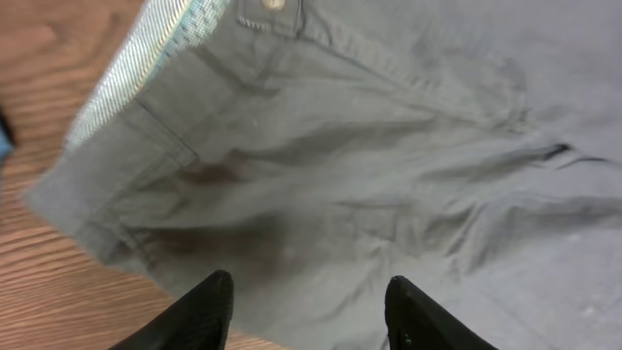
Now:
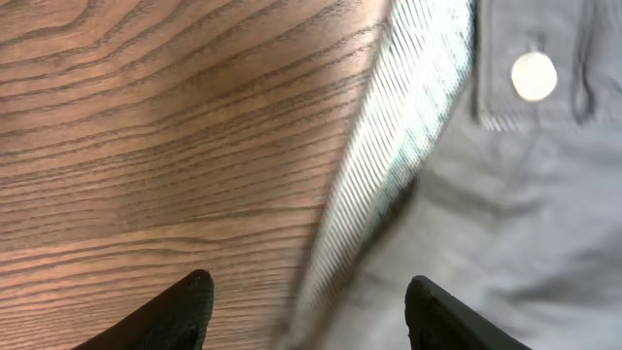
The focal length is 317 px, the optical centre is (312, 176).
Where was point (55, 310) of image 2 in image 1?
[59, 277]
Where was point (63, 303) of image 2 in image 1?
[66, 270]
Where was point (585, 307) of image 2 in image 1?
[443, 239]
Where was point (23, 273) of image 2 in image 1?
[34, 247]
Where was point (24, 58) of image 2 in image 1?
[47, 86]
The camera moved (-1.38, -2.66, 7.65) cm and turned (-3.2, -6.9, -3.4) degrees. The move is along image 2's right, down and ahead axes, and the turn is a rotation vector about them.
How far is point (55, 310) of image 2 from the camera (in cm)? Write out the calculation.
In image 1: (59, 277)
Lens distortion: small
Corrected for the turn = (59, 277) rotated by (3.2, 6.9, 3.4) degrees = (115, 238)
Shift in y = 238 - 310 = -72 px
Pixels from centre = 238 - 176 = 62 px
Depth = (focal length · move down - pixels from centre · move ahead) / shift = (317 · (-2.66) - 62 · 7.65) / (-72) = (-843.22 - 474.3) / (-72) = -1317.52 / (-72) = 18.3 cm
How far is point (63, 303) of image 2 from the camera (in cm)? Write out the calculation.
In image 1: (66, 270)
Lens distortion: small
Corrected for the turn = (66, 270) rotated by (3.2, 6.9, 3.4) degrees = (121, 232)
Shift in y = 232 - 303 = -71 px
Pixels from centre = 232 - 176 = 56 px
Depth = (focal length · move down - pixels from centre · move ahead) / shift = (317 · (-2.66) - 56 · 7.65) / (-71) = (-843.22 - 428.4) / (-71) = -1271.62 / (-71) = 17.9 cm
